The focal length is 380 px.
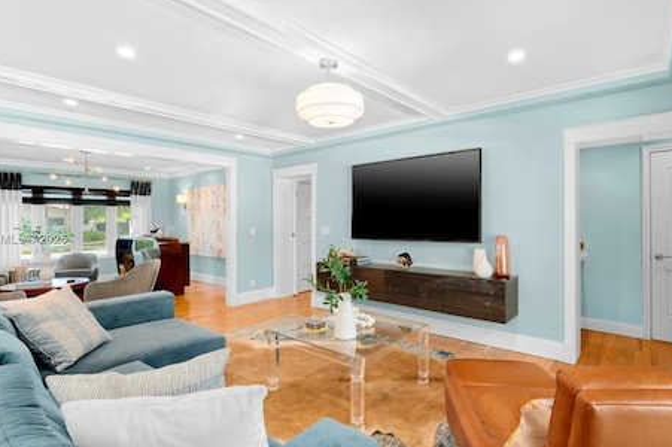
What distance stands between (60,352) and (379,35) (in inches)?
105

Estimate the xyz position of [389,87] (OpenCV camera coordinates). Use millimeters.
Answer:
(452, -1109, 3115)

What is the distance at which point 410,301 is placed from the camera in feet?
13.1

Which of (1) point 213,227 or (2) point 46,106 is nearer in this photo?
(2) point 46,106

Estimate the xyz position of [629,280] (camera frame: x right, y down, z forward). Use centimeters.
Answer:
(314, 62, 382)

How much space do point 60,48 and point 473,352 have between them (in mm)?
4095

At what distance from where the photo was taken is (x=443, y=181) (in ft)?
13.1

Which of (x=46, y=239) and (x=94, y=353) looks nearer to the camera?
(x=94, y=353)

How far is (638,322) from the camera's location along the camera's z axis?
376 centimetres

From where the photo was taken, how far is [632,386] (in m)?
0.86

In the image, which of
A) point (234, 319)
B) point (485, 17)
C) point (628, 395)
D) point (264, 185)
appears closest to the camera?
point (628, 395)

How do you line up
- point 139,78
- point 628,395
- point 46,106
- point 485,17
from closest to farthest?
1. point 628,395
2. point 485,17
3. point 139,78
4. point 46,106

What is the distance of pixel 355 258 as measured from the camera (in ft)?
15.3

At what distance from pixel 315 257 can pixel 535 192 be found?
10.2ft

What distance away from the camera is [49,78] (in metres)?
3.21

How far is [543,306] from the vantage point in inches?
133

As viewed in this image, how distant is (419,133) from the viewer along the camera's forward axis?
14.2ft

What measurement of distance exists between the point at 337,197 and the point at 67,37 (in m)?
3.34

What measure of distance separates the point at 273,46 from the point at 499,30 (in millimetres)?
1417

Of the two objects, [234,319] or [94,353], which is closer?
[94,353]

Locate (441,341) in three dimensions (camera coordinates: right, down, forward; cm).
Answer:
(112, 125, 382)

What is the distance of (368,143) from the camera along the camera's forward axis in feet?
16.0

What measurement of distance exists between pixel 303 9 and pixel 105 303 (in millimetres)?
2521
